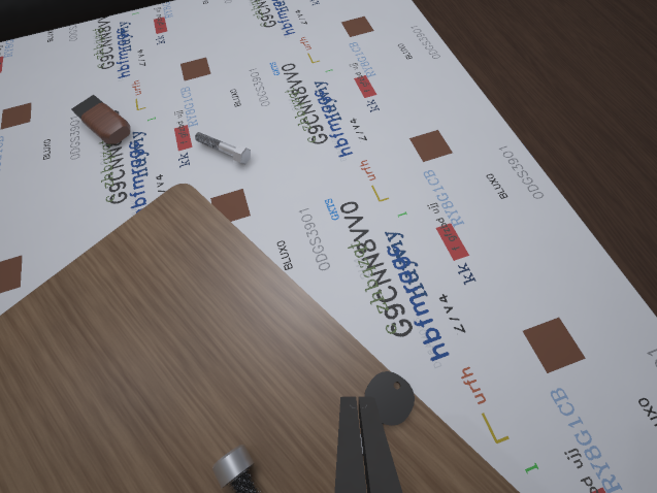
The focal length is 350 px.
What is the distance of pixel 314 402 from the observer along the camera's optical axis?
7.91 inches

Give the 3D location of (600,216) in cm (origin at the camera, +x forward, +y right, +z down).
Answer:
(91.8, 72.0, -8.0)

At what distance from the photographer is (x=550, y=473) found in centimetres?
18.1

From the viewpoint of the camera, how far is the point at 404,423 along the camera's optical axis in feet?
0.637

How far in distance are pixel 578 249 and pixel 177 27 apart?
0.419 m

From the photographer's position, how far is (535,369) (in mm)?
203

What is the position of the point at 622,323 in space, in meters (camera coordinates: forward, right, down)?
(0.212, 0.180, 0.047)

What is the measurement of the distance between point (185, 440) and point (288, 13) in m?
0.393

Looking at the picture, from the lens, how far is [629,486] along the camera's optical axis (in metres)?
0.177

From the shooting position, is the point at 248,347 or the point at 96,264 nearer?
the point at 248,347

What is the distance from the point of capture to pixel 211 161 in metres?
0.282

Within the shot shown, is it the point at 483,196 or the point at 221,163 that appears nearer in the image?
the point at 483,196

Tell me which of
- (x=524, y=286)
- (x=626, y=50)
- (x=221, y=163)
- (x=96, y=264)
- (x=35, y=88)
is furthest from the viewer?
(x=626, y=50)

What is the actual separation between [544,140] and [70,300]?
1196mm

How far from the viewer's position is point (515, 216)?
24.8 cm

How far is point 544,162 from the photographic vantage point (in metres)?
1.001

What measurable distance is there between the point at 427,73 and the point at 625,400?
0.282 metres

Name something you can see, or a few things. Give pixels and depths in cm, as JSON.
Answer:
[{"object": "plug", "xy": [102, 120], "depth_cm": 28.8}, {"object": "bolt", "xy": [235, 470], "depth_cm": 17.3}, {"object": "key", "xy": [391, 397], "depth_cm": 19.7}]
